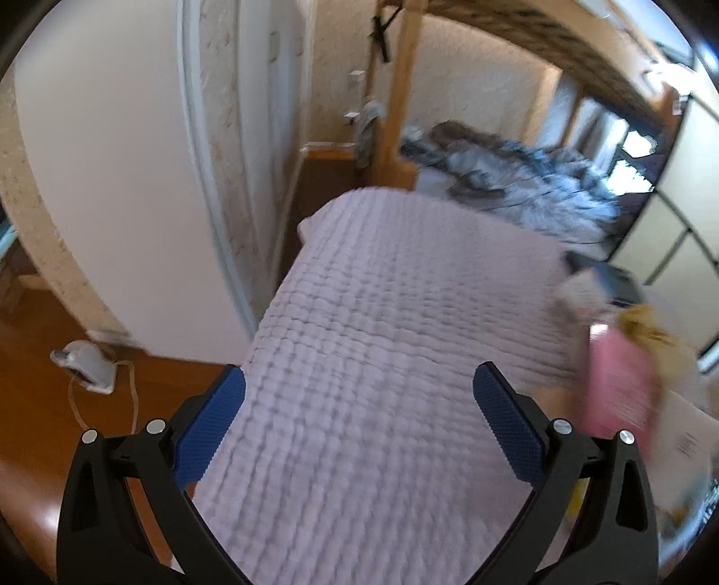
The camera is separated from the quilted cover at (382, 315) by 19.5 centimeters.
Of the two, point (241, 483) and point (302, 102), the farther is point (302, 102).
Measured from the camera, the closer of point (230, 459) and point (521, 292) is point (230, 459).
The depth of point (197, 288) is 61.8 centimeters.
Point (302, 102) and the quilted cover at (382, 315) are 206.2 centimeters apart.
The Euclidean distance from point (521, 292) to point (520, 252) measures 6.4 centimeters.
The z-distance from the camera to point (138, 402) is 79.1 centimeters.
